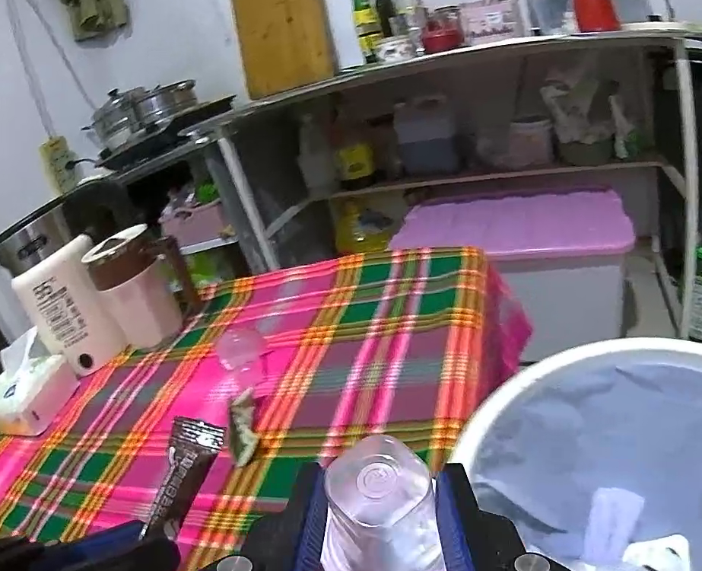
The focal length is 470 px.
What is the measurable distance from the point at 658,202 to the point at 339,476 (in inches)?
52.71

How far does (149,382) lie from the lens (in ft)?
1.506

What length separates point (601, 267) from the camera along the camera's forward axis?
2.709 ft

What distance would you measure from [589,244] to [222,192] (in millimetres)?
831

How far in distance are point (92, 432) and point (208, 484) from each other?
0.199 meters

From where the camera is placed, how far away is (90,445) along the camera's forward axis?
0.390 meters

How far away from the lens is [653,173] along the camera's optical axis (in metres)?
1.083

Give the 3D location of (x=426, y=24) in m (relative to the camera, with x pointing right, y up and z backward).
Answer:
(0.177, 0.672, -1.052)

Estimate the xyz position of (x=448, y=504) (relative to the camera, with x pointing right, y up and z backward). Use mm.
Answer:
(22, -49, -95)

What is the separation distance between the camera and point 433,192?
131.4 centimetres

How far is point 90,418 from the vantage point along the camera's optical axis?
0.433 metres

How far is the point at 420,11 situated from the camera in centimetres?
104.0

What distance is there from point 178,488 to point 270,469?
0.129 metres

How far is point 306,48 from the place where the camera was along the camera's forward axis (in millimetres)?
1250

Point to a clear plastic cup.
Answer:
(381,521)

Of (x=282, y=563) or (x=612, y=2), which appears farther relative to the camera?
(x=612, y=2)

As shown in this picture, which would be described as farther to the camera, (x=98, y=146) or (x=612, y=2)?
(x=98, y=146)

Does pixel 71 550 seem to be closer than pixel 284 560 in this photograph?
No
